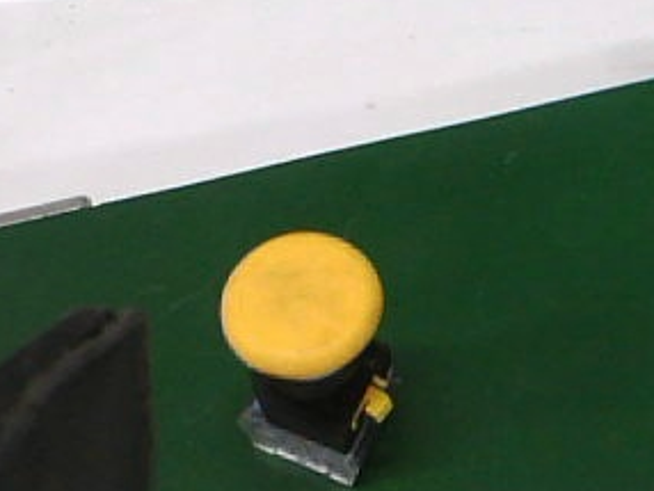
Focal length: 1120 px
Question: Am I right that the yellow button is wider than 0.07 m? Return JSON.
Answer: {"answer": false}

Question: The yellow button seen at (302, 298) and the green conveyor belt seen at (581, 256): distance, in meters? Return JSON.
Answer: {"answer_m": 0.116}

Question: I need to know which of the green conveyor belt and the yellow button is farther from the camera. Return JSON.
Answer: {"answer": "green conveyor belt"}

